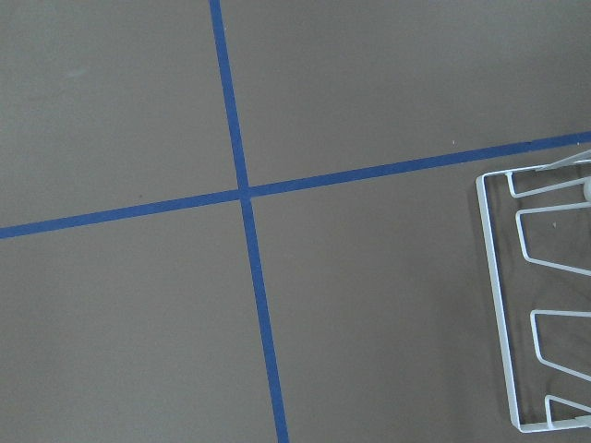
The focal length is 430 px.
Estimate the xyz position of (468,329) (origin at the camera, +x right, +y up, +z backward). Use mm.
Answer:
(157, -97, -390)

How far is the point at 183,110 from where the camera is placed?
41.1cm

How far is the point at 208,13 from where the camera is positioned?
0.416 metres

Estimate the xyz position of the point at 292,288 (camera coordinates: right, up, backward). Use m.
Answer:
(-0.003, -0.061, -0.398)

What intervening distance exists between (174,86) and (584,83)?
1.271 ft

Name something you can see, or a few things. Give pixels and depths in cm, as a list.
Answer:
- cup holder (499, 305): 38.7 cm

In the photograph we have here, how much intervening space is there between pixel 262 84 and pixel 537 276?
31.1cm

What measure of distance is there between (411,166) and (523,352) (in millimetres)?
196

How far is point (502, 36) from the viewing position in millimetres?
405

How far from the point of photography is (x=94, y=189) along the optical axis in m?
0.410

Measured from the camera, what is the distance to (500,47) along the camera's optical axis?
404mm

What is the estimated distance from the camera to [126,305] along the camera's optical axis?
40.3cm

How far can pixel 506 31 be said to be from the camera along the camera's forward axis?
405 millimetres

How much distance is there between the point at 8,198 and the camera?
412mm

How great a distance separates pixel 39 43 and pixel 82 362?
31.2cm
